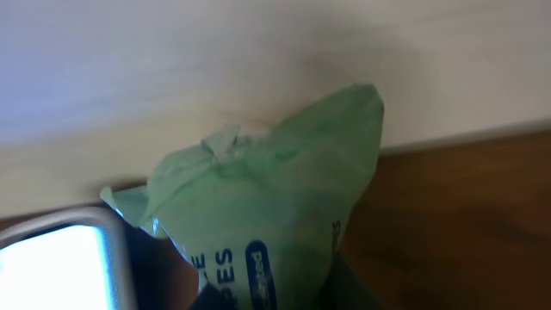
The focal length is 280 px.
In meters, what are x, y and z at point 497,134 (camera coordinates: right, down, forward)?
(0.220, -0.019, 0.271)

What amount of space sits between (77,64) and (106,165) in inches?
4.69

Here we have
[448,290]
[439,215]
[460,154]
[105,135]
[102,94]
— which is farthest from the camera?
[460,154]

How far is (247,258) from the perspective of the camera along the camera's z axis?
6.4 cm

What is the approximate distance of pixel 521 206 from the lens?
0.245 meters

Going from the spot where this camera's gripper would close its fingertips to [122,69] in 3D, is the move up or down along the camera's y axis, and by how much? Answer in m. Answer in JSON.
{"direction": "up", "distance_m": 0.081}

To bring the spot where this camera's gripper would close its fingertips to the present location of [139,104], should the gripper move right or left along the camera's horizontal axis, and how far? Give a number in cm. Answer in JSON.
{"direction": "left", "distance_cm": 8.4}

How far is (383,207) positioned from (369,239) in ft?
0.112

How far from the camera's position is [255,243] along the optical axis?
0.065m

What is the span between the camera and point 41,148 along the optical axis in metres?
0.206

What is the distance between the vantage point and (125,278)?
195 mm

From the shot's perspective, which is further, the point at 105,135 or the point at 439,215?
the point at 439,215

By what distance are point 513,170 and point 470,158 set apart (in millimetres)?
37

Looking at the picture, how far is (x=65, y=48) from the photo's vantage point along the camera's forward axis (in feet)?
0.443

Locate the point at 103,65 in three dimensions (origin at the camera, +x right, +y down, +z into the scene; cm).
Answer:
(-8.9, -4.7, 14.6)

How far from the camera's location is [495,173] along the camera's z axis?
10.26 inches

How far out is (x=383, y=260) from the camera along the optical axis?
0.240 metres

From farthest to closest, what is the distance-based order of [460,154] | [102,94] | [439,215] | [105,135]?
1. [460,154]
2. [439,215]
3. [105,135]
4. [102,94]

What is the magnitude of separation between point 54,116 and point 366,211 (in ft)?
0.837

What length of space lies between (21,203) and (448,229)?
41.8 cm

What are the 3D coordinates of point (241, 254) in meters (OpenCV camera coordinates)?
(-0.007, 0.023, 0.064)

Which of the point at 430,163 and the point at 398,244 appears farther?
the point at 430,163

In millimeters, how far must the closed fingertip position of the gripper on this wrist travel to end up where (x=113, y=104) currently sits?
143

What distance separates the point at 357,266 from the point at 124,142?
21.6 cm

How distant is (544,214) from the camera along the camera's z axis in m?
0.240

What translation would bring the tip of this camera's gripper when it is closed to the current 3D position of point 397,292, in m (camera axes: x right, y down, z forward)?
(0.102, 0.079, 0.132)

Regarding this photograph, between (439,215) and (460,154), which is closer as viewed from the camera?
(439,215)
